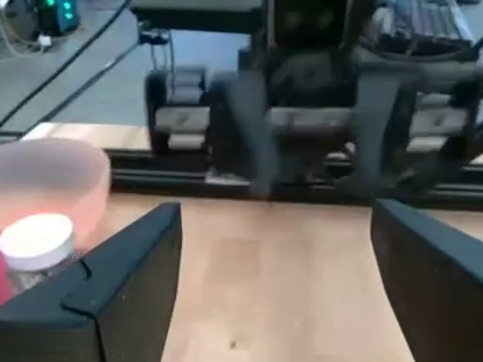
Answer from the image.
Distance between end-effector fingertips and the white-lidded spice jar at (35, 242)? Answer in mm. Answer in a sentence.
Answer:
From the end effector fingertips to the white-lidded spice jar at (35, 242) it is 225 mm.
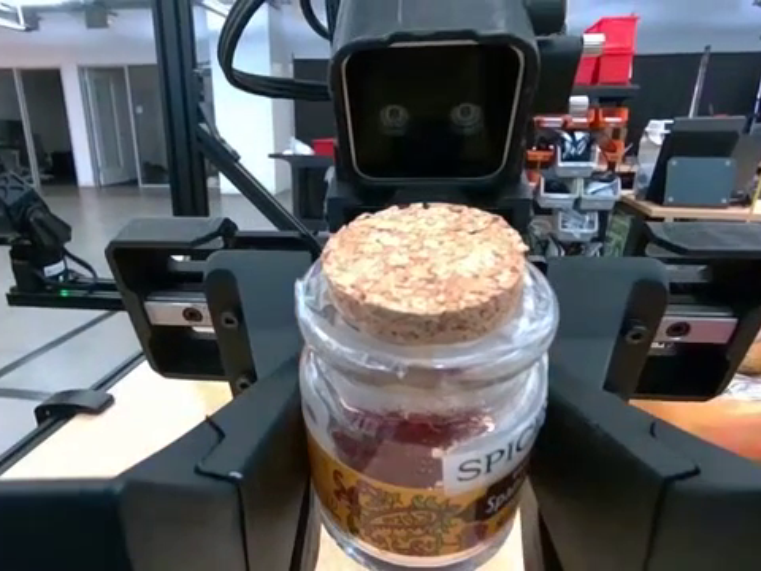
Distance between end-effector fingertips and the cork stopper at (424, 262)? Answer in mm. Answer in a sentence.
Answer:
From the end effector fingertips to the cork stopper at (424, 262) it is 39 mm.
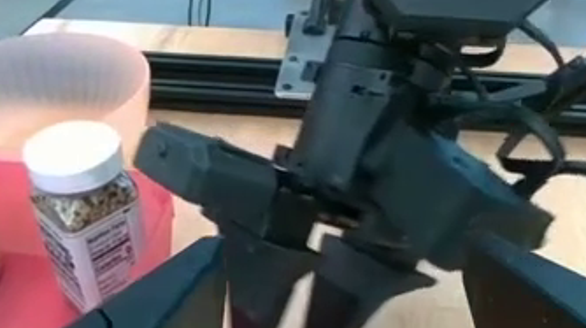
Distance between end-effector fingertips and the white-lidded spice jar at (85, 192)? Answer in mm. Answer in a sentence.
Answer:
From the end effector fingertips to the white-lidded spice jar at (85, 192) it is 185 mm.
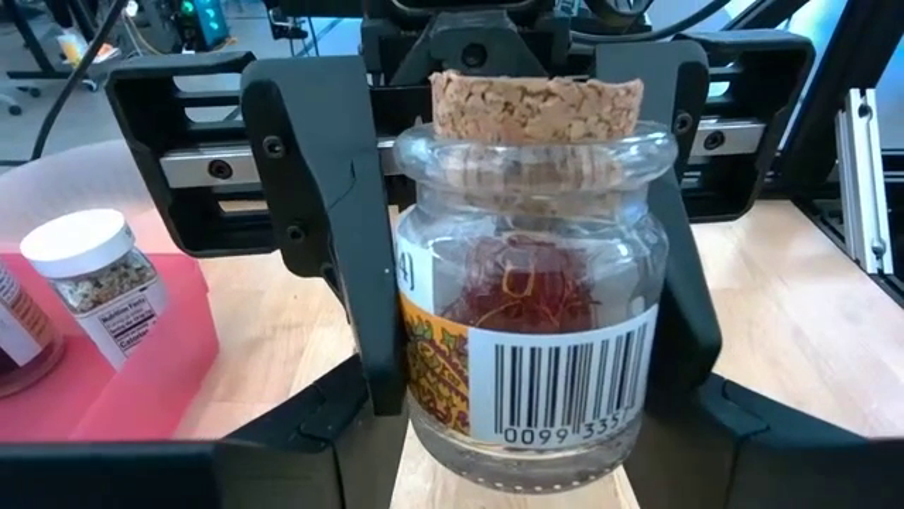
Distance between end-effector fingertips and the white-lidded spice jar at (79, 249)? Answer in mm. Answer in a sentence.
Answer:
From the end effector fingertips to the white-lidded spice jar at (79, 249) it is 223 mm.
